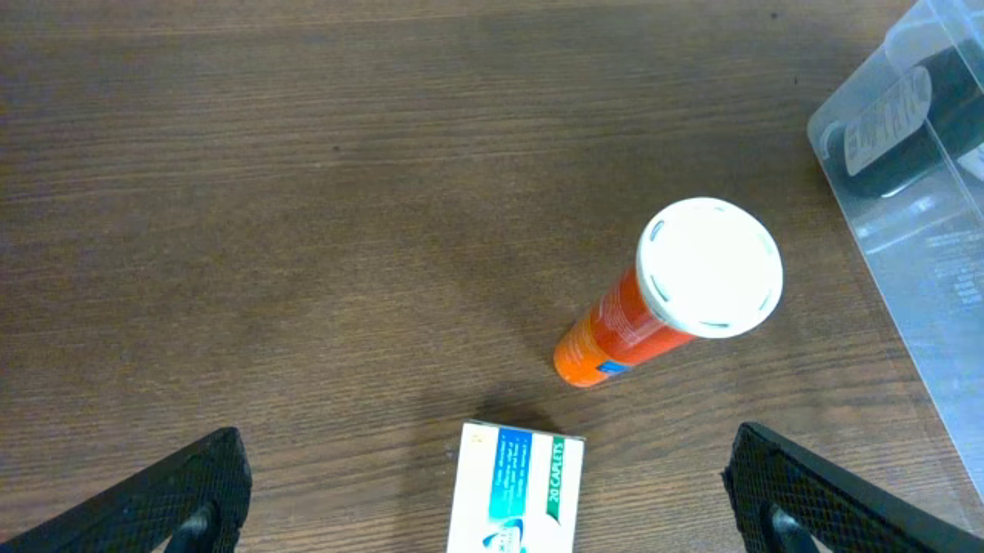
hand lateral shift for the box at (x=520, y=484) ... 1.1 cm to the right
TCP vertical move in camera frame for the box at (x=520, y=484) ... Down
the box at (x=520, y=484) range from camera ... 19.9 cm
